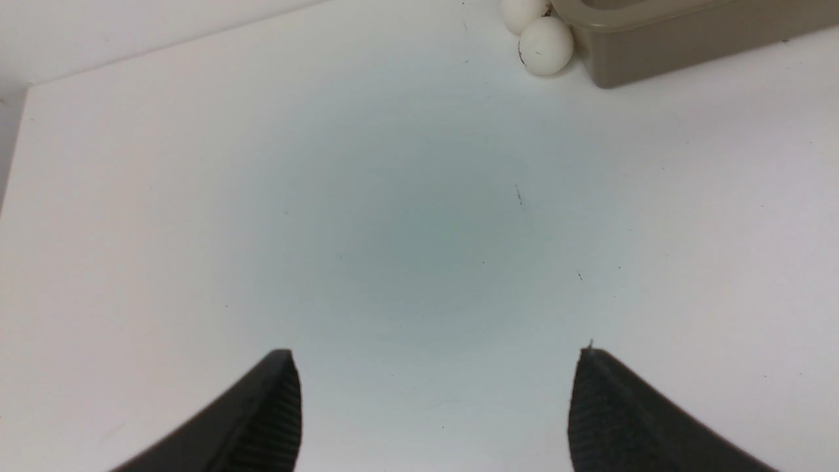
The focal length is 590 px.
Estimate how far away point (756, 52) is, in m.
0.424
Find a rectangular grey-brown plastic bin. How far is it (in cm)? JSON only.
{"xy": [642, 38], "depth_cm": 36.8}
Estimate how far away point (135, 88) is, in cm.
51.7
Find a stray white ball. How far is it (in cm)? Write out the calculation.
Location: (546, 43)
Edges: (518, 46), (573, 46)
Size in the image = 573 - 518 = 55 px
Real size ≈ 3.8 cm
Depth = focal length × real size / size in the image = 590 × 3.8 / 55 = 40.8 cm
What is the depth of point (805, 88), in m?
0.403
